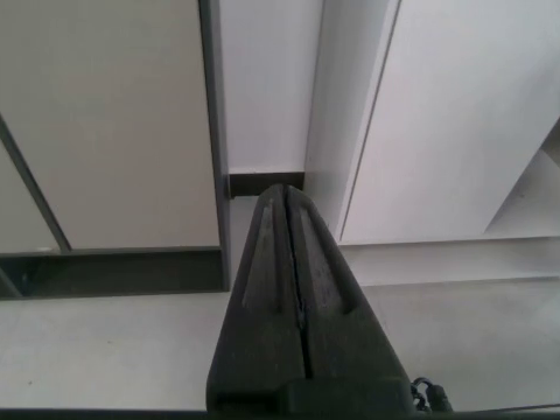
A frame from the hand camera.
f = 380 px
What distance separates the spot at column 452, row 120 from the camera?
Roughly 46.1 cm.
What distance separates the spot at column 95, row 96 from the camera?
Roughly 38.5 cm.
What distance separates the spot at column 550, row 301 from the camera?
Roughly 71.4 cm.
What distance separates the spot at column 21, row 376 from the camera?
Roughly 54.4 cm.
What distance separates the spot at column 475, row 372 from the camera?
Roughly 61.2 cm.
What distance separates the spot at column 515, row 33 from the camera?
Roughly 39.3 cm.
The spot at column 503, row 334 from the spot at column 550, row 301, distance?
Roughly 13.0 cm.
